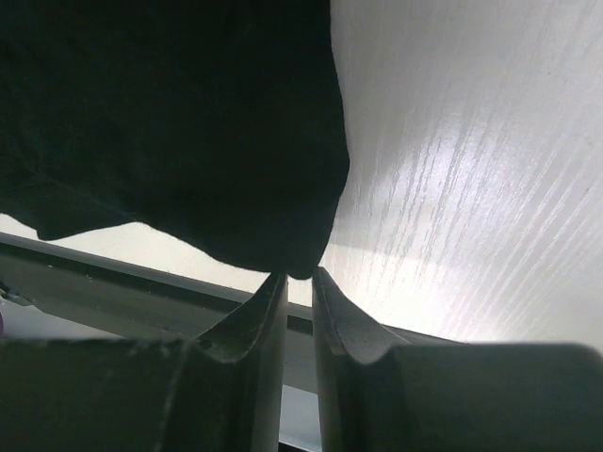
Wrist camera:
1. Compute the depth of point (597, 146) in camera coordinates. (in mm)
100 mm
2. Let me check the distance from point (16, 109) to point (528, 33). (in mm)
177 mm
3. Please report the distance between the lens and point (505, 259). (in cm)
14.4 cm
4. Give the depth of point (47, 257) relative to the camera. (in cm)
29.3 cm
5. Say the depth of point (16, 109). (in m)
0.144 m
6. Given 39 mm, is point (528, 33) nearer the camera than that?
No
